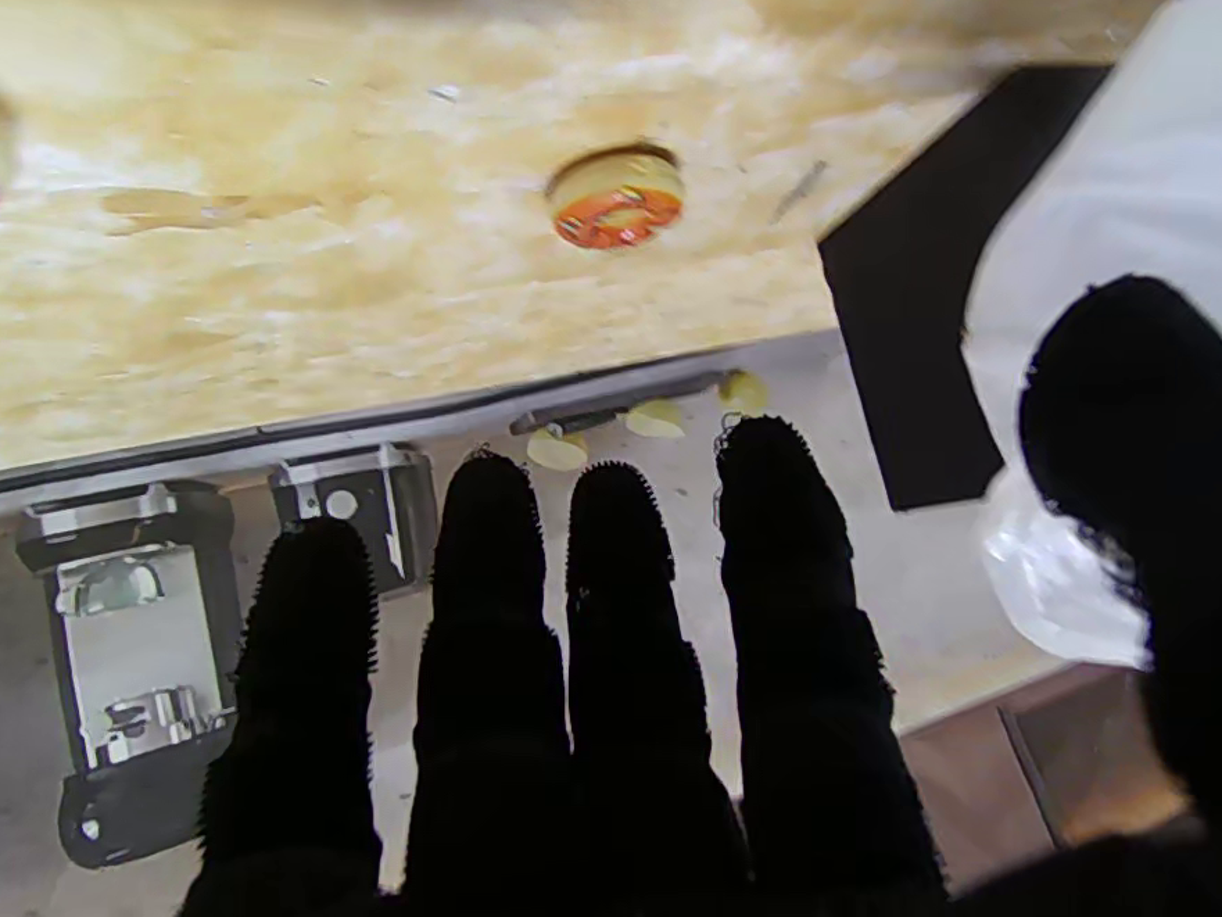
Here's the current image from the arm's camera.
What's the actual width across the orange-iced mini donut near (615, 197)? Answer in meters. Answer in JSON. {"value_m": 0.048}
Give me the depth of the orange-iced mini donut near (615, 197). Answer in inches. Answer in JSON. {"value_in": 10.1}
